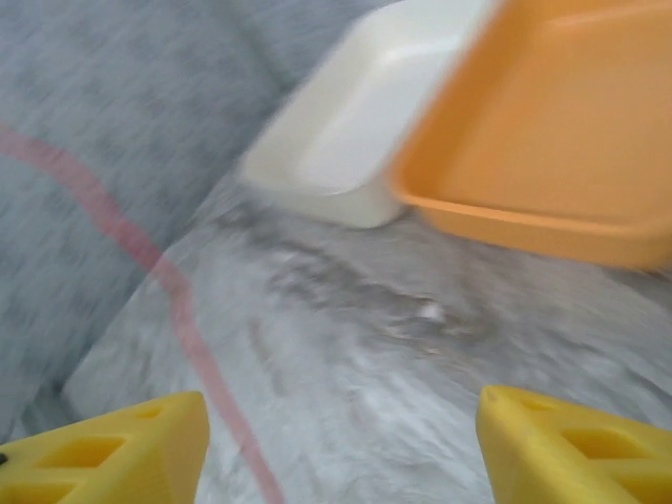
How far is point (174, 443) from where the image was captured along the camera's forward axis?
78 mm

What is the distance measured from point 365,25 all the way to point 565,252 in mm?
506

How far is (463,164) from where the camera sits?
0.435 m

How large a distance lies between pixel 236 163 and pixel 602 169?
0.603 meters

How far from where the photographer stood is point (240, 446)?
15.28 inches

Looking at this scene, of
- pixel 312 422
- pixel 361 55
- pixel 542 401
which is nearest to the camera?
pixel 542 401

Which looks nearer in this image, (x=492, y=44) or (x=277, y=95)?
(x=492, y=44)

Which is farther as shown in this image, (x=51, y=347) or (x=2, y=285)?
(x=51, y=347)

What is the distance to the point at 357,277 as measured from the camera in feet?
1.433

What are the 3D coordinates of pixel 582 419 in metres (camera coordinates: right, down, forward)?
(0.044, 0.030, 0.073)

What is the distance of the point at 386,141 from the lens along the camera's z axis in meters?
0.546

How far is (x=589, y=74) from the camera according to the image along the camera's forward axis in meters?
0.422

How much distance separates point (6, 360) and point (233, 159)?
52.1 centimetres

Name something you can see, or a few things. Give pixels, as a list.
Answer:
- red cable (158,273)

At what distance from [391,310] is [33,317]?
59.4cm

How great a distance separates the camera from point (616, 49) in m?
0.421

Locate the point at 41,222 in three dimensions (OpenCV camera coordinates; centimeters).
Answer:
(-46.3, -4.8, 63.4)

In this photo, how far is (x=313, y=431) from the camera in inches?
14.07
